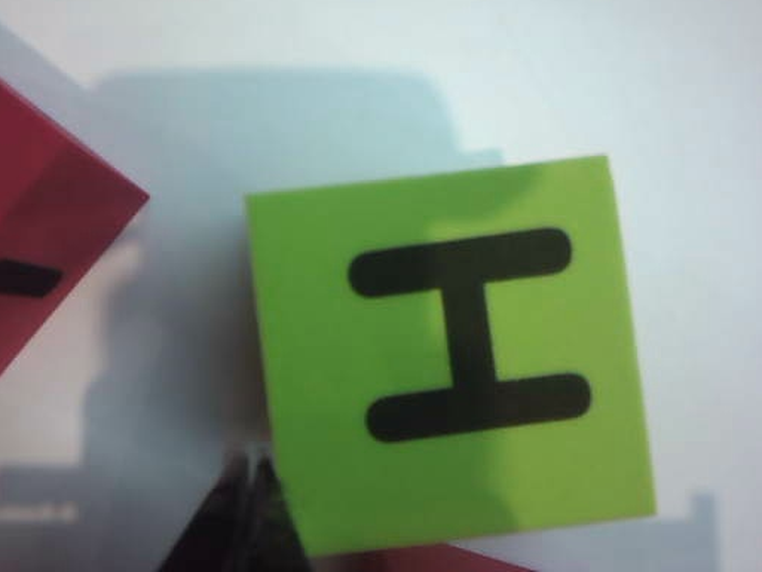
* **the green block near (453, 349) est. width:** 2.0 in.
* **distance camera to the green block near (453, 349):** 3.7 in.
